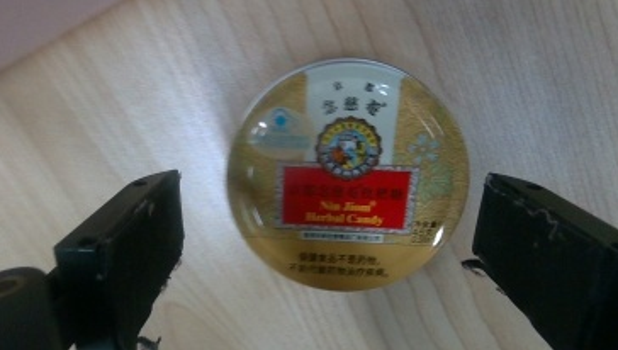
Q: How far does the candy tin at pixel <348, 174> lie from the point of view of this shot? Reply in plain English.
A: About 10.5 centimetres.
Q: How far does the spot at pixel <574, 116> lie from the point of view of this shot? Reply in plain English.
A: About 12.2 centimetres.
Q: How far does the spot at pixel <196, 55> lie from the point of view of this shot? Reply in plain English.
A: About 11.8 centimetres.
